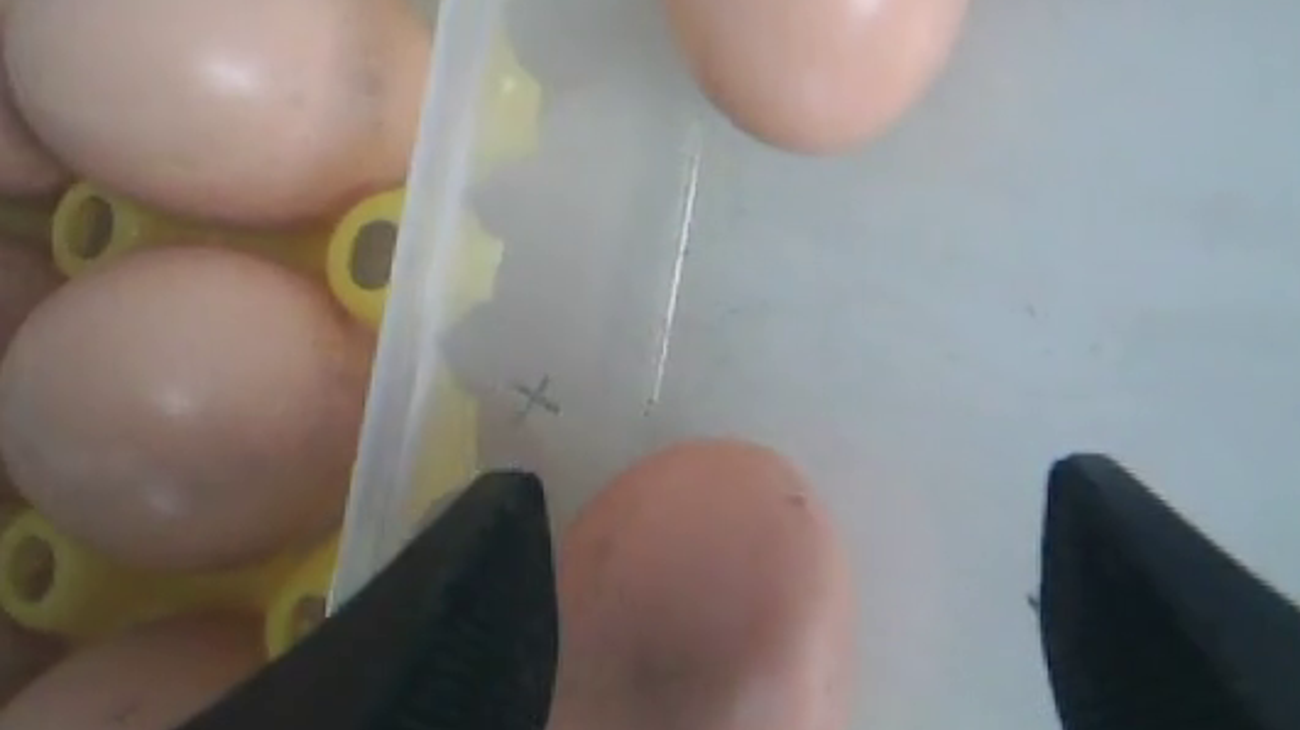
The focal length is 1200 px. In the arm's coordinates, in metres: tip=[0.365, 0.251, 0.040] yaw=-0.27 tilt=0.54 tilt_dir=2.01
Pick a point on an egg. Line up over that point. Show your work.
Egg: pixel (701, 630)
Spot straight below the gripper: (927, 468)
Gap right in the picture ≈ -0.015 m
Gap up in the picture ≈ -0.013 m
Picture right, in the arm's axes = (cos(yaw), sin(yaw)) = (cos(-0.27), sin(-0.27)) = (0.964, -0.267)
Picture up, in the arm's axes = (-sin(yaw), cos(yaw)) = (0.267, 0.964)
Move = gap right × picture right + gap up × picture up = -0.015 × (0.964, -0.267) + (-0.013) × (0.267, 0.964) = (-0.018, -0.009) m
Target = tip + move = (0.365, 0.251) + (-0.018, -0.009) = (0.347, 0.242) m
Length of the move = √((-0.018)² + (-0.009)²) = 0.02012 m
Lined up before the move (within 0.02 m)? 0.02012 ≥ 0.02, so no
